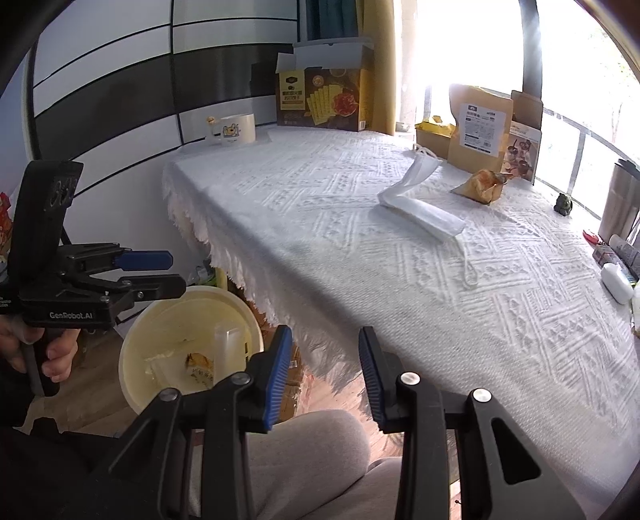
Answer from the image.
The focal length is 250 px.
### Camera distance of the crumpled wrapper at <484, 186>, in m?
0.254 m

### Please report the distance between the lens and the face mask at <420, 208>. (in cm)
22.7 cm

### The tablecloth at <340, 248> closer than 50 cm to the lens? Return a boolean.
True

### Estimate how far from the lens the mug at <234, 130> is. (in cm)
53.5 cm

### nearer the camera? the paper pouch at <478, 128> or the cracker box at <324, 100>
The paper pouch

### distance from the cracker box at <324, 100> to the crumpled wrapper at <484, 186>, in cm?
62.9 cm

